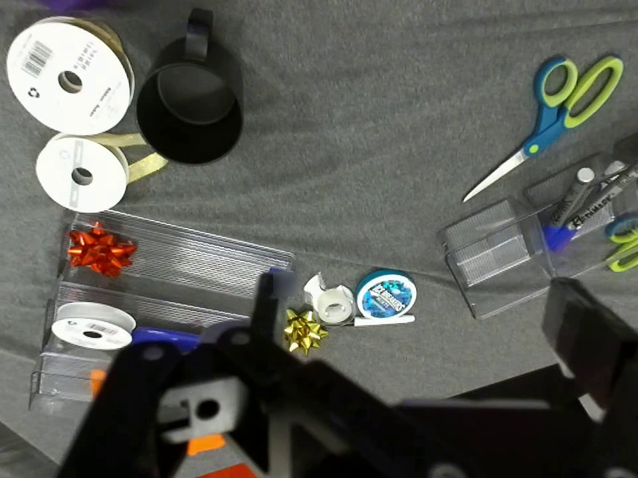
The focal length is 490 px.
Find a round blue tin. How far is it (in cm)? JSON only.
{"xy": [386, 295], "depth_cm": 61.7}
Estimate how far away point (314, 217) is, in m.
0.564
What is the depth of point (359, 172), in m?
0.541
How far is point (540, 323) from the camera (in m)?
0.717
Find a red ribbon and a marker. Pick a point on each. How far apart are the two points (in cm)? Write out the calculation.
Red ribbon: at (102, 249), depth ≈ 52.5 cm
Marker: at (603, 200), depth ≈ 53.8 cm
Gap across the image ≈ 54.9 cm
Depth gap = 53.8 − 52.5 = 1.3 cm
Straight-line distance = √(gap across the image² + depth gap²) = √(54.9² + 1.3²) = 54.9 cm
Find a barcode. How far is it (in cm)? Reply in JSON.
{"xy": [38, 58], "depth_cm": 41.8}
